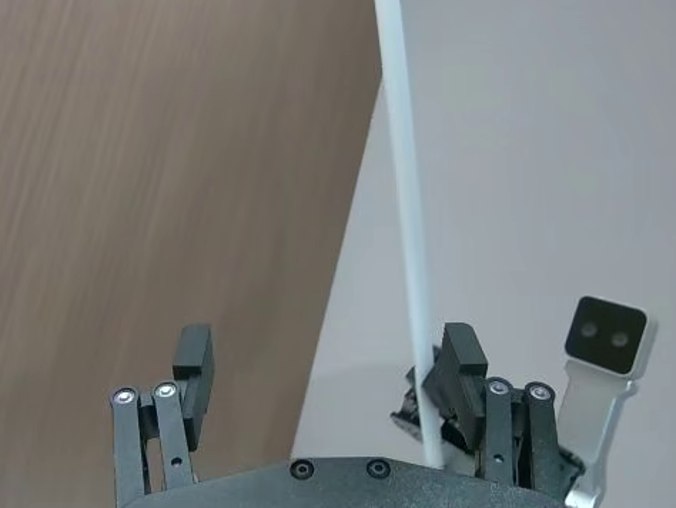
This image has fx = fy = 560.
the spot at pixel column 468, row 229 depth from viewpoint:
83 centimeters
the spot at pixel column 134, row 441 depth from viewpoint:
14 centimeters
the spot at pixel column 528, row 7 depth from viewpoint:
83 centimeters
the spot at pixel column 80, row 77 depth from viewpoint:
39 centimeters
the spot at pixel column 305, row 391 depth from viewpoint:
90 centimeters
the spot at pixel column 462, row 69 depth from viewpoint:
86 centimeters
